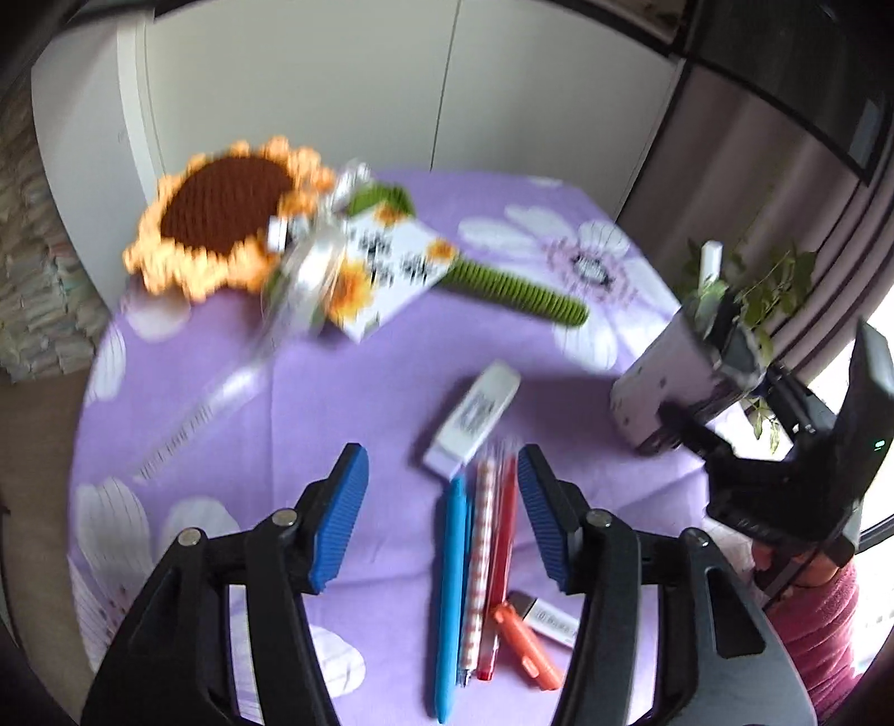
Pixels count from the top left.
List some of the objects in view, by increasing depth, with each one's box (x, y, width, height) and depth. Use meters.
white eraser: [508, 591, 71, 57], 0.135 m
white eraser: [699, 241, 24, 47], 0.136 m
blue pen: [435, 474, 32, 250], 0.145 m
red pen: [476, 448, 41, 233], 0.162 m
checkered pen: [459, 447, 40, 239], 0.177 m
white eraser: [423, 361, 98, 119], 0.189 m
crochet sunflower: [123, 136, 212, 166], 0.201 m
white eraser: [266, 217, 22, 37], 0.213 m
white sunflower card: [329, 203, 128, 139], 0.237 m

